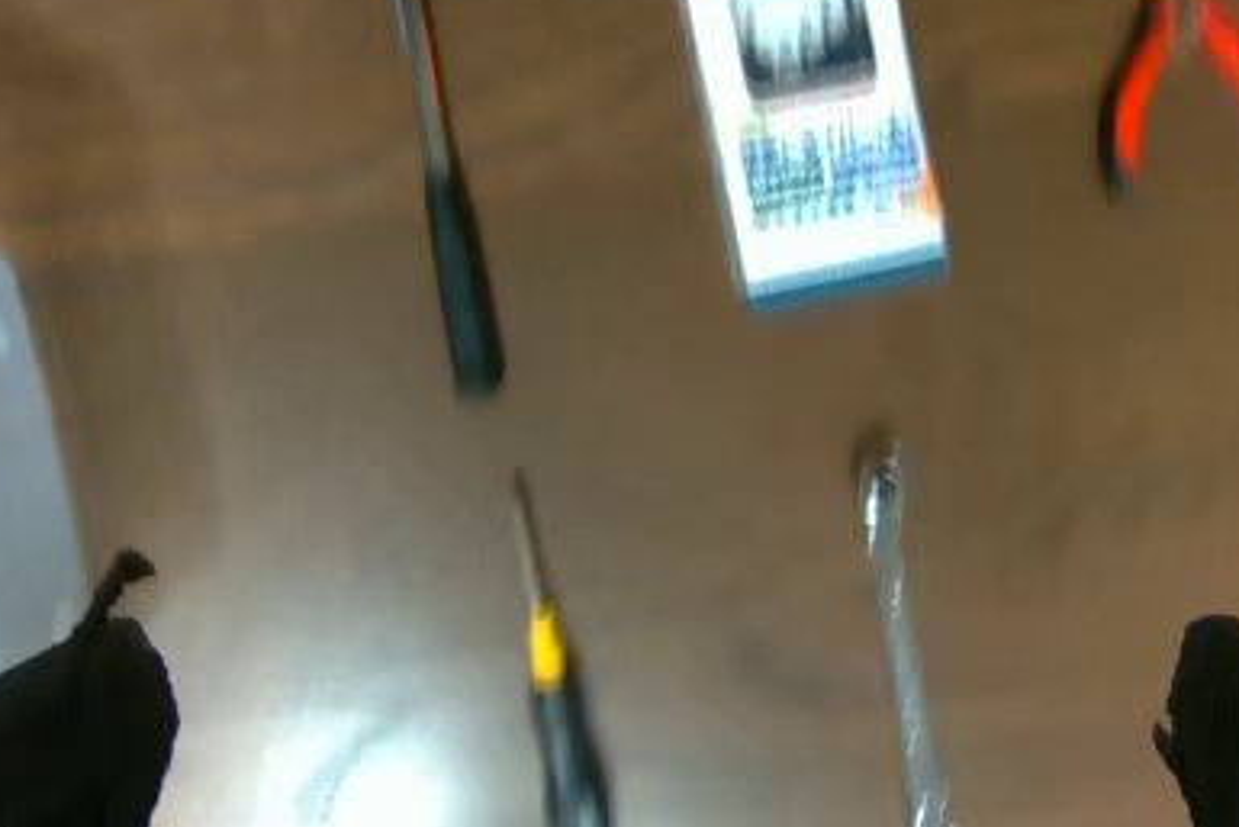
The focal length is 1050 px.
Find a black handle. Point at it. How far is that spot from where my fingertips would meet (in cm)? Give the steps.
Where the fingertips would meet: at (657, 703), depth: about 9.5 cm
Black handle: at (452, 217), depth: about 37.6 cm
Ahead = object depth - fingertip depth = 37.6 - 9.5 = 28.1 cm
Right of the fingertips: about -7.4 cm
Down from the fingertips: about -7.2 cm
Distance = sqrt(ahead^2 + right^2 + down^2) = sqrt(28.1^2 + (-7.4)^2 + (-7.2)^2) = 29.9 cm
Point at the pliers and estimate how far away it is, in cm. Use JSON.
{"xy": [1179, 17], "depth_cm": 41.0}
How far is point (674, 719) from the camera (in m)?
0.39
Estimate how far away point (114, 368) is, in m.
0.37
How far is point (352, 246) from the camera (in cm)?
38.0
